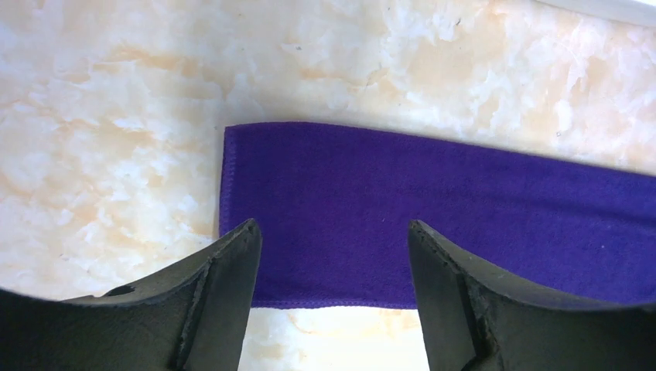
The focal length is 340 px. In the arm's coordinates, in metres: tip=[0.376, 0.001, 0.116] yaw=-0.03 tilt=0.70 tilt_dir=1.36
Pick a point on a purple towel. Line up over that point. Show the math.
Purple towel: pixel (333, 185)
Where the gripper would land: (312, 187)
Offset right in the picture: about 0.016 m
Offset up in the picture: about 0.001 m
Picture right, in the arm's axes = (cos(yaw), sin(yaw)) = (cos(-0.03), sin(-0.03)) = (1.000, -0.030)
Picture up, in the arm's axes = (-sin(yaw), cos(yaw)) = (0.030, 1.000)
Move = offset right * picture right + offset up * picture up = 0.016 * (1.000, -0.030) + 0.001 * (0.030, 1.000) = (0.016, 0.001) m
Goal = tip + move = (0.376, 0.001) + (0.016, 0.001) = (0.392, 0.002) m
Distance to move = sqrt(0.016^2 + 0.001^2) = 0.016 m
Lined up to begin with (within 0.02 m)? 0.016 < 0.02, so yes
